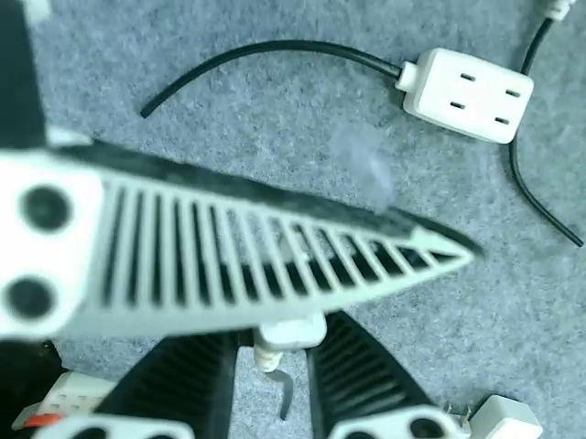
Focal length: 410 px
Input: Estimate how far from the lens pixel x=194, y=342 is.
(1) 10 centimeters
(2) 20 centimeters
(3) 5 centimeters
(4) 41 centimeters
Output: (1) 10 centimeters
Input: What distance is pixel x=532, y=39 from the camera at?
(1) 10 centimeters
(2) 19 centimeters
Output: (2) 19 centimeters
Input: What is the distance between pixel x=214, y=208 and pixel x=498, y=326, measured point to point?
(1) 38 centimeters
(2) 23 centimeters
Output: (2) 23 centimeters
